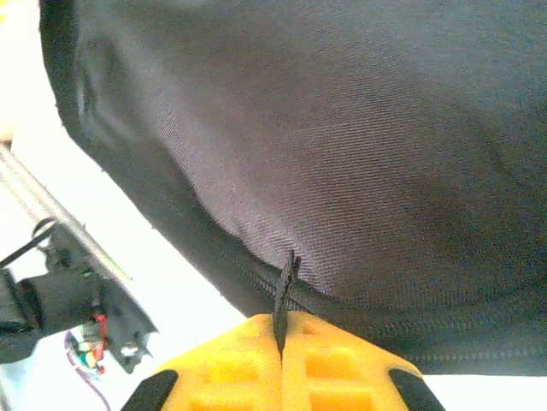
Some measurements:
<question>How far away from the viewer does the surface at (251, 366) sit (inches)?</question>
<answer>2.8 in.</answer>
<question>please estimate depth for the surface at (116, 390)
Give it in inches.</question>
<answer>14.6 in.</answer>
<question>please estimate depth for the surface at (248, 361)
Give it in inches.</question>
<answer>2.8 in.</answer>
<question>The surface at (23, 202) or the surface at (290, 330), which one's closer?</question>
<answer>The surface at (290, 330).</answer>
<question>Report the depth value at the surface at (369, 348). Give it in inches.</question>
<answer>2.7 in.</answer>
<question>I need the actual distance from the surface at (251, 366) to the surface at (23, 202), not the on-screen one. Give it in inches.</question>
<answer>20.9 in.</answer>
